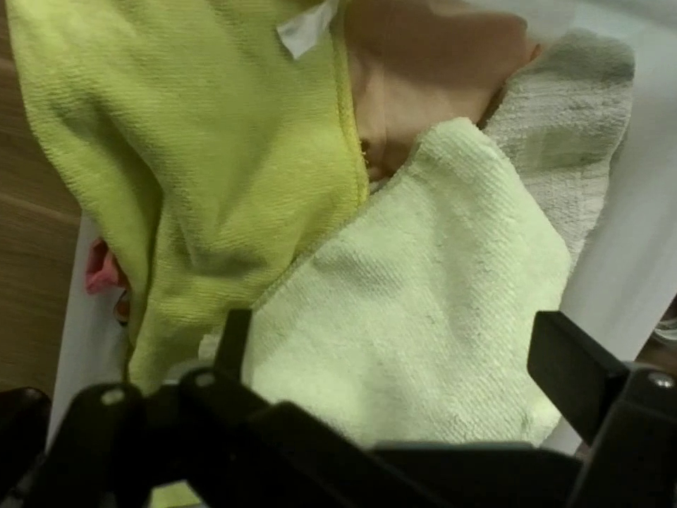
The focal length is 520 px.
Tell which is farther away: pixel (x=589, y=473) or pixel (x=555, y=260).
pixel (x=555, y=260)

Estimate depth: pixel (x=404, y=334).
243mm

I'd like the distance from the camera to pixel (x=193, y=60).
211mm

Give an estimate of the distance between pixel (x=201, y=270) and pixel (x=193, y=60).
93mm

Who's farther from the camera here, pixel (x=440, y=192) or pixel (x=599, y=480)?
pixel (x=440, y=192)

